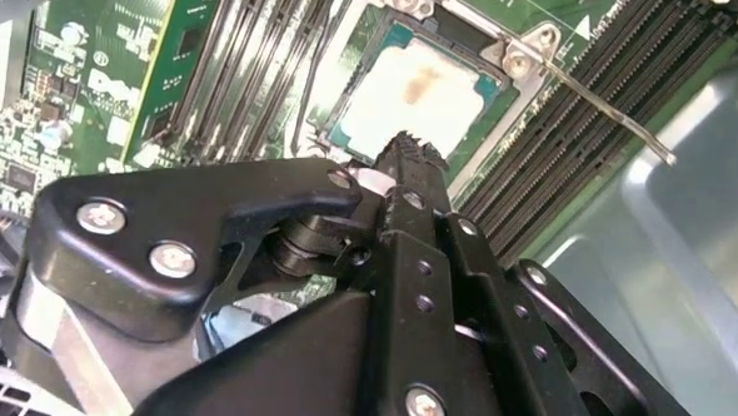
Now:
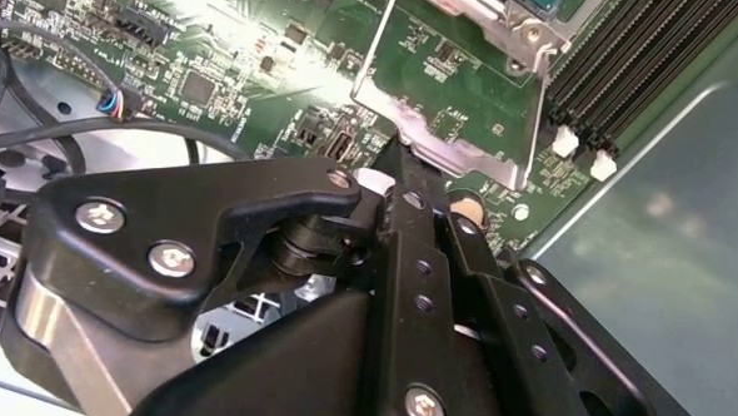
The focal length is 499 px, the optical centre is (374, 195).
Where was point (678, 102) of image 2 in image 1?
[553, 242]
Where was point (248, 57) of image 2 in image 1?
hidden
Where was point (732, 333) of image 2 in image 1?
hidden
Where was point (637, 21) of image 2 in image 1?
[506, 187]
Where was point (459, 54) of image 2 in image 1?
hidden
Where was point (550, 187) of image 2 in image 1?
hidden
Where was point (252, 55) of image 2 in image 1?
hidden
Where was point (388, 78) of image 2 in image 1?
hidden
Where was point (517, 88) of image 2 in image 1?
hidden
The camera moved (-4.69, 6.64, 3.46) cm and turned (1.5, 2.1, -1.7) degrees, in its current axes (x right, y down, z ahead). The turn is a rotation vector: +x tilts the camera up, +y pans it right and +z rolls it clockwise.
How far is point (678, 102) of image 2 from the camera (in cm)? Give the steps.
Same point in image 1: (553, 242)
Lens distortion: small
Corrected for the turn = (553, 242) rotated by (-1.5, -2.1, 1.7) degrees = (531, 260)
Disparity in y = 260 − 102 = 158 px
Pixels from centre = 260 − 195 = 65 px
Depth = (focal length × move down − pixels from centre × move ahead) / disparity = (499 × 6.64 − 65 × 3.46) / 158 = (3313.36 − 224.9) / 158 = 3088.46 / 158 = 19.5 cm
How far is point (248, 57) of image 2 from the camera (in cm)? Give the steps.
Same point in image 1: hidden, so can't triangulate
Depth ≈ 18.8 cm
